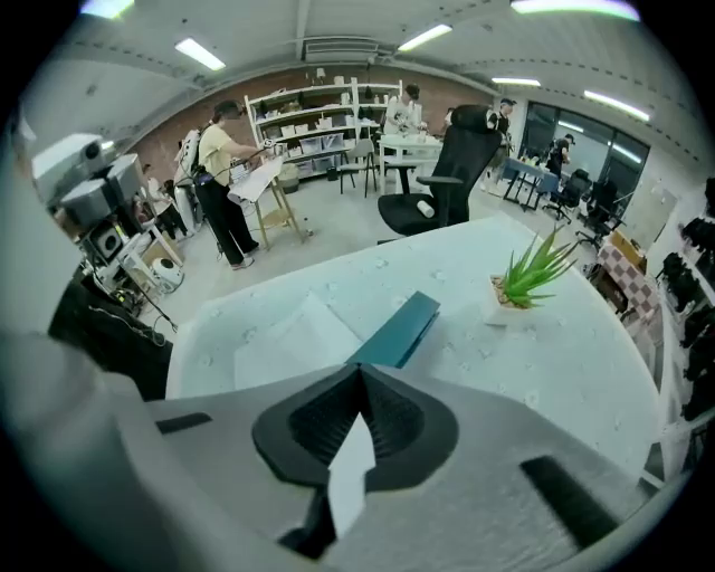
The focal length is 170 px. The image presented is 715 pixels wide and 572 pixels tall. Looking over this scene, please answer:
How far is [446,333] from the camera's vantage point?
0.589 feet

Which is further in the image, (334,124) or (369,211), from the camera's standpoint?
(334,124)

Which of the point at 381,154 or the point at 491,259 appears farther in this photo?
the point at 381,154

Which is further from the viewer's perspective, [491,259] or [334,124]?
[334,124]

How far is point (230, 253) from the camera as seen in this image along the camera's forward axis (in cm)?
137.6

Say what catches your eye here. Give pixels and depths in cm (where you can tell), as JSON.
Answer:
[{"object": "teal stapler", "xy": [398, 329], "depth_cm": 14.8}, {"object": "table", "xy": [559, 335]}]

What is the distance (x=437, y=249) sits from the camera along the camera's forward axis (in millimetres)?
280

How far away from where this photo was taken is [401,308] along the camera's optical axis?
0.535ft

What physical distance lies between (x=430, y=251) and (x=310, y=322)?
0.741 ft

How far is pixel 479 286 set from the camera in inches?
8.57

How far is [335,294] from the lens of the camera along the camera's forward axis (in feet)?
0.77

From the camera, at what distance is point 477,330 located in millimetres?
176

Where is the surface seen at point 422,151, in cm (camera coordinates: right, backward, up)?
(78.9, -169.8, 159.0)

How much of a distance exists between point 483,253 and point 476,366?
0.21 m

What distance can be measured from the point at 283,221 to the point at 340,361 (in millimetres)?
1688

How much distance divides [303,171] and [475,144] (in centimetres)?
336.8

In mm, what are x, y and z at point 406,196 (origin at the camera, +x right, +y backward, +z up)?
(372, -1216, 664)

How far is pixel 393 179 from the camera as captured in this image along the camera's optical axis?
9.206ft
